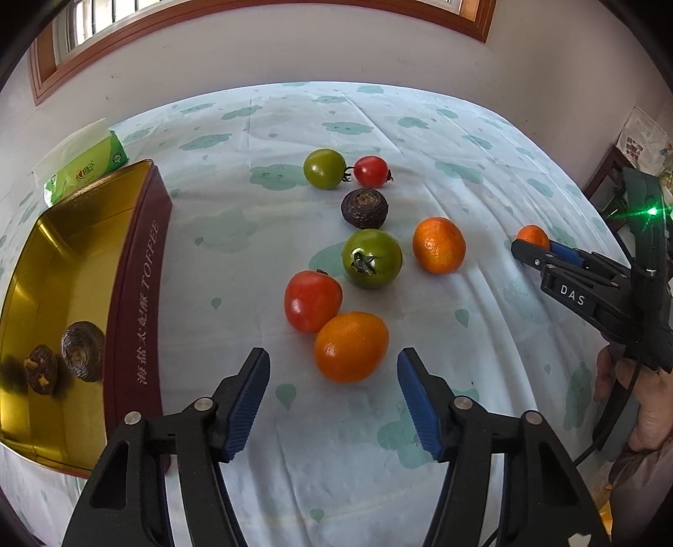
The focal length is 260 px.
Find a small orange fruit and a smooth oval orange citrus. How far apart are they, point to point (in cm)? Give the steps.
Small orange fruit: at (351, 342), depth ~ 11.7 cm
Smooth oval orange citrus: at (533, 234), depth ~ 18.3 cm
Gap in the image plane ~ 19.0 cm
Depth gap = 18.3 - 11.7 = 6.6 cm
Straight-line distance = sqrt(gap in the image plane**2 + depth gap**2) = sqrt(19.0**2 + 6.6**2) = 20.1 cm
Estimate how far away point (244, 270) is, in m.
0.17
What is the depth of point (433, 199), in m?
0.23
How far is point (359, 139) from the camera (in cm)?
28.0
